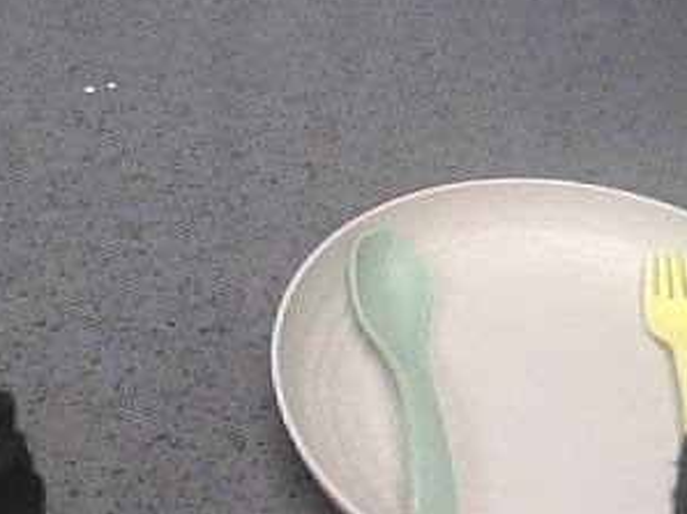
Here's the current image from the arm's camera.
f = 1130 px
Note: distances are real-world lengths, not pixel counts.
> Quick check: how far is the point at 635,388 from the point at 510,494? Tell me briefly.
Around 7.6 centimetres.
> Depth of the point at 393,111 from the viewer? Tell me briefly.
Depth: 60.4 centimetres.
> What's the camera's distance to the point at 171,505? Tell me briefly.
I'd estimate 39.5 centimetres.
